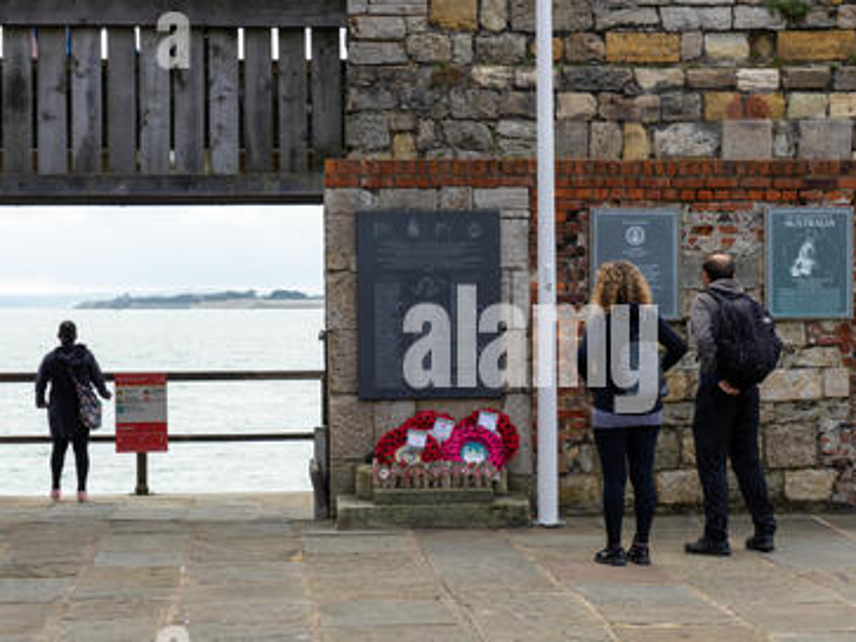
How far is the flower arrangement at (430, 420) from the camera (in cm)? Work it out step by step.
Edge pixels: (399, 425), (454, 425)
True size ≈ 35.0 cm
Size in the image = 454 - 399 = 55 px
Focal length ≈ 3010 px
Depth = focal length * true size / size in the image = 3010 * 35.0 / 55 = 1915.5 cm
